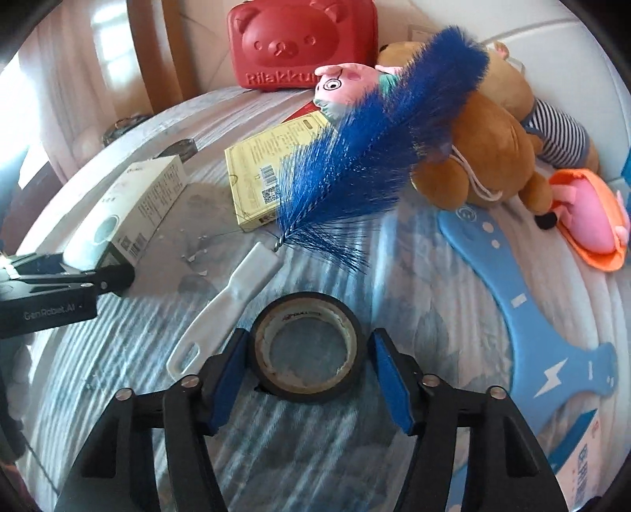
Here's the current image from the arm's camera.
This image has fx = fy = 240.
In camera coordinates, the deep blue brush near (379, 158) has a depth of 10.7 centimeters.
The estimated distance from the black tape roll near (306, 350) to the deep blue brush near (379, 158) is 10.3 centimeters.
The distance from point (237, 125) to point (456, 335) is 35.8 centimeters.
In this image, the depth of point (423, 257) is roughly 14.7 centimeters.
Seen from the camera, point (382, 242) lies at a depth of 15.5 centimeters.
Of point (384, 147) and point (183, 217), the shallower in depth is point (384, 147).
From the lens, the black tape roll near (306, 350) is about 11.8 centimeters away.
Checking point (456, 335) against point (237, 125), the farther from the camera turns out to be point (237, 125).
